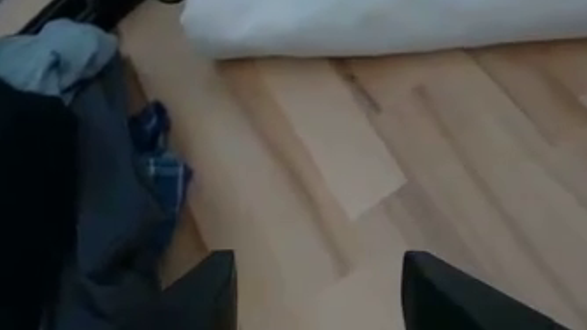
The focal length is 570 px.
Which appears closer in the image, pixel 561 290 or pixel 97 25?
pixel 561 290

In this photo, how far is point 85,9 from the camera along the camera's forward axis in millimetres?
534

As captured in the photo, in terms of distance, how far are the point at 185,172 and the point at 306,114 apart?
3.73 inches

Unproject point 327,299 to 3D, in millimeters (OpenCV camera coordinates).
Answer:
(20, 78, 329)

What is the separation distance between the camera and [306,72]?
403 millimetres

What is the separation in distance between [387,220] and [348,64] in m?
0.117

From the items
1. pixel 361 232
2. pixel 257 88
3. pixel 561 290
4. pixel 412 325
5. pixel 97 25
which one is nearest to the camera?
pixel 412 325

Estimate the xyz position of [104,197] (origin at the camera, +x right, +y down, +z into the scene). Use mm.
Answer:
(-112, 19, 333)

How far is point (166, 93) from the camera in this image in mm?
460

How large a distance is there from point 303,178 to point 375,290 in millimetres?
90

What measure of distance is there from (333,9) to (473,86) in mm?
101

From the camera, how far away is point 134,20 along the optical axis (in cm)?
51.9

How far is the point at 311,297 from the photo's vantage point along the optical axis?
334mm

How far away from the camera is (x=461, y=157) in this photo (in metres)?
0.326

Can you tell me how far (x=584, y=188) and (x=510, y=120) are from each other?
0.055 m

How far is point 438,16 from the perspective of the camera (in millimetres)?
337

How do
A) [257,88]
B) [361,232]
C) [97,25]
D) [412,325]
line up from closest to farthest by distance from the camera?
[412,325] → [361,232] → [257,88] → [97,25]

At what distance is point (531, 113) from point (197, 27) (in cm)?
23.1

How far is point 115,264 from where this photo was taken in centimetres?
32.9

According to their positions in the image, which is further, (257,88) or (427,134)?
(257,88)

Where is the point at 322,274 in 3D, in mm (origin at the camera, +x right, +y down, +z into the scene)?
(17, 65, 337)

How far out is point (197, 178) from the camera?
0.410 m
